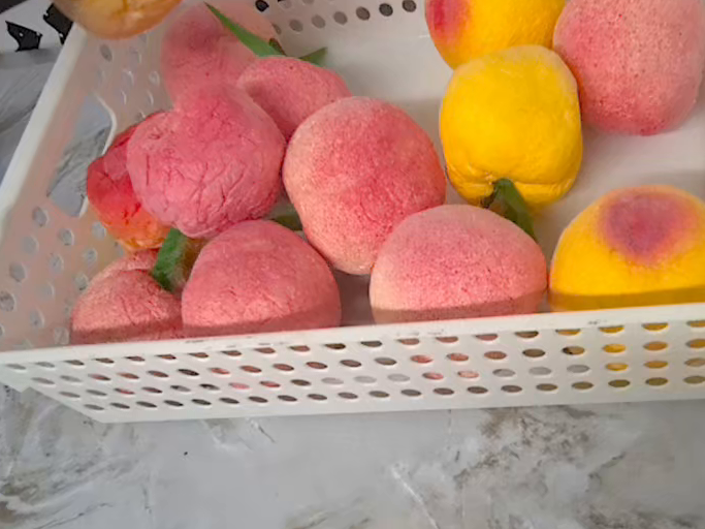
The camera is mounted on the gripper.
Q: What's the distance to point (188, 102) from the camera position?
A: 32.2 centimetres
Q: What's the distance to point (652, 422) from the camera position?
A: 26.5 centimetres
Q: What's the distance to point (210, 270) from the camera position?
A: 30.9 centimetres
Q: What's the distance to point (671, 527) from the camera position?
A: 24.1 centimetres
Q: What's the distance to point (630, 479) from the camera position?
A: 25.7 centimetres
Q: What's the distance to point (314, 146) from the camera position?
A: 31.5 centimetres
